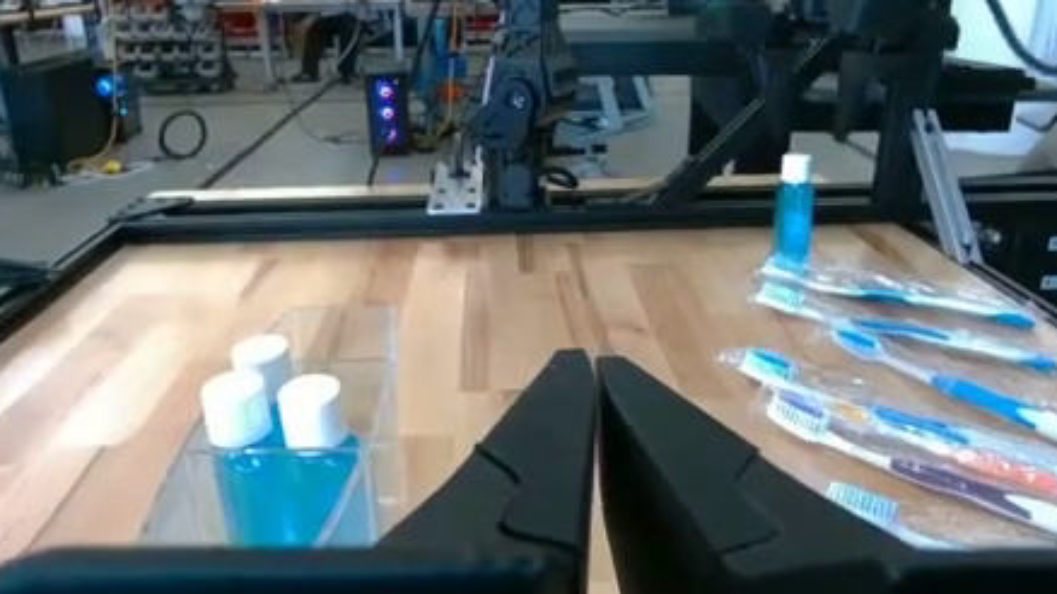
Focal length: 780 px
1. Would a gripper entering from the right border of the photo reach the blue bottle @ <324, 445> sooner than one entering from the left border?
no
2. Tapping the blue bottle @ <324, 445> on its left edge sends it which way, toward the centre or away from the centre of the image?
toward the centre
